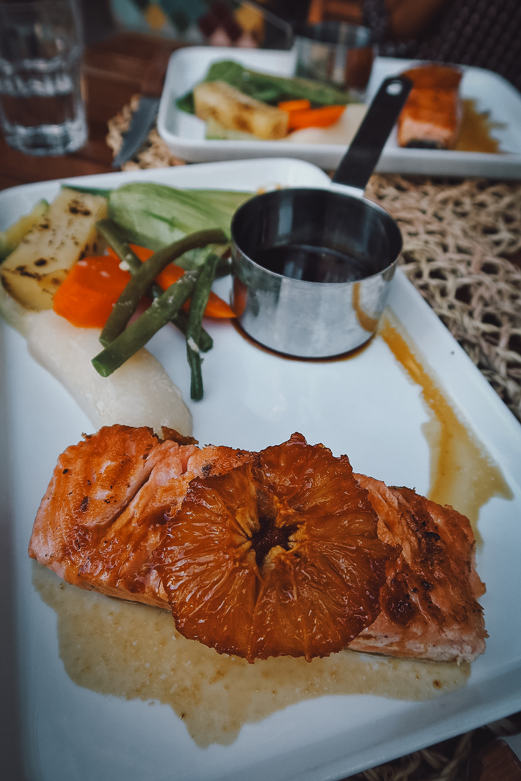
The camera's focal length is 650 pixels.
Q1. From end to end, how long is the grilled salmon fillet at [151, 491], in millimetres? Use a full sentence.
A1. Physically, the grilled salmon fillet at [151, 491] is about 136 millimeters in length.

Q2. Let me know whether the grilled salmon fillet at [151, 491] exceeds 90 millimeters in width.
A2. no

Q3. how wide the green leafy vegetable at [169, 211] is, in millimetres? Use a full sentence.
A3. A grasp on the green leafy vegetable at [169, 211] requires a jaw opening of about 38 millimeters.

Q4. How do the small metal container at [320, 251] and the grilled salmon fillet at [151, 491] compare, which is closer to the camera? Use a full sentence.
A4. In the depth comparison of the small metal container at [320, 251] and the grilled salmon fillet at [151, 491], the closer one is the grilled salmon fillet.

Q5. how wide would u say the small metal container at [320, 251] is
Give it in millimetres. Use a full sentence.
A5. The real-world width of the small metal container at [320, 251] is close to 76 millimeters.

